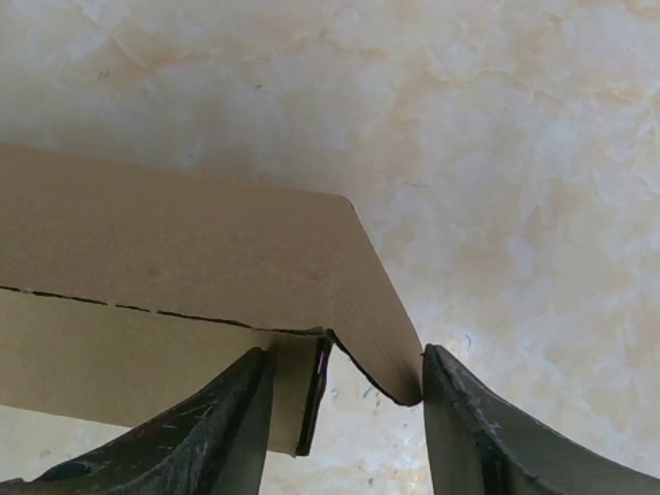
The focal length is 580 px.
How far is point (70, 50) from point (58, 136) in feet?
0.160

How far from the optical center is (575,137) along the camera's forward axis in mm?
334

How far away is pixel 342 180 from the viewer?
0.335 meters

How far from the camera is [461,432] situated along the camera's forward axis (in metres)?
0.091

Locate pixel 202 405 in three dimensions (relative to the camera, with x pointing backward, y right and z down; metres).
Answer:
(-0.100, -0.022, 0.027)

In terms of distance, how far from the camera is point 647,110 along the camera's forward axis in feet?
1.092

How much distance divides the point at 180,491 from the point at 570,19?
13.72 inches

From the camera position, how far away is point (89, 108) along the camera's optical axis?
338mm

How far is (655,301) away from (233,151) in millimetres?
262

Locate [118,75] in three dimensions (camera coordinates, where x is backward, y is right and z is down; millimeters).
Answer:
(-338, -118, -96)

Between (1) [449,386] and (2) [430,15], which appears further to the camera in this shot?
(2) [430,15]

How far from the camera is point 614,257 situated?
332 millimetres

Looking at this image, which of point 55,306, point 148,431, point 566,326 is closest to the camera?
point 148,431

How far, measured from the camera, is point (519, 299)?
1.092ft

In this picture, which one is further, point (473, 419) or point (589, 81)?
point (589, 81)

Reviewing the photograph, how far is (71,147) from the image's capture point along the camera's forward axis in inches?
13.33

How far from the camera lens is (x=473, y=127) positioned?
0.335 metres

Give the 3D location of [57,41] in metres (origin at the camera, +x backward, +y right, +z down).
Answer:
(-0.339, -0.153, -0.115)

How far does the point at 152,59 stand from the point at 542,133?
8.91 inches

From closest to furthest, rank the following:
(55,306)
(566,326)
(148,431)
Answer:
(148,431) → (55,306) → (566,326)

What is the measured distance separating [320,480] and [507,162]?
8.45 inches

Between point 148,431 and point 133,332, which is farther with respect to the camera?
point 133,332

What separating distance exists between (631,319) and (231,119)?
0.260 m
